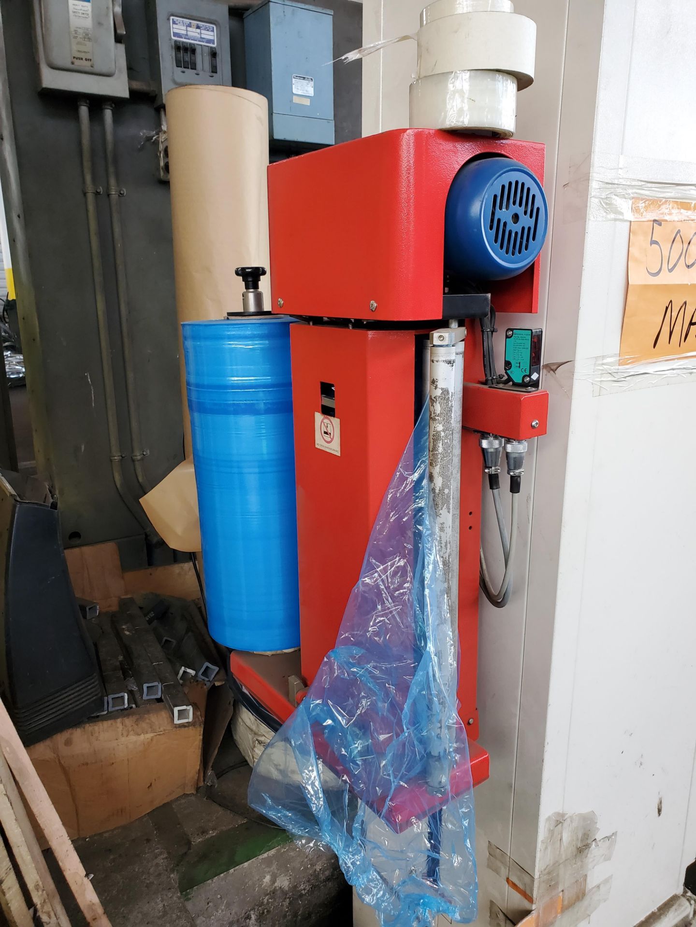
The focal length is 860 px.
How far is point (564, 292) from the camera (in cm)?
115.5
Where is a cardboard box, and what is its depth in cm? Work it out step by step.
Location: (119, 767)
Edges: (46, 790), (200, 740)
Apparent size = √((200 − 46)² + (790 − 740)²) = 162 px
True size ≈ 34.4 cm
Depth = focal length × true size ÷ apparent size = 860 × 34.4 ÷ 162 = 182.6 cm
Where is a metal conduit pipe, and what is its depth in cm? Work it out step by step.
Location: (103, 323)
Edges: (81, 100), (151, 541)
Apparent size = √((151 − 81)² + (541 − 100)²) = 447 px
True size ≈ 128.3 cm
Depth = focal length × true size ÷ apparent size = 860 × 128.3 ÷ 447 = 246.8 cm
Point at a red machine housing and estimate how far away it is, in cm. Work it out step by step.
Location: (374, 370)
Edges: (388, 133), (476, 782)
Apparent size = √((476 − 388)² + (782 − 133)²) = 655 px
True size ≈ 86.6 cm
Depth = focal length × true size ÷ apparent size = 860 × 86.6 ÷ 655 = 113.7 cm
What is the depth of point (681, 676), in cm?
147.4
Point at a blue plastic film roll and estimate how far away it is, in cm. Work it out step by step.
Location: (246, 477)
Edges: (235, 319), (257, 650)
Apparent size = √((257 − 235)² + (650 − 319)²) = 332 px
True size ≈ 50.5 cm
Depth = focal length × true size ÷ apparent size = 860 × 50.5 ÷ 332 = 130.8 cm
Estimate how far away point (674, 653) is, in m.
1.444
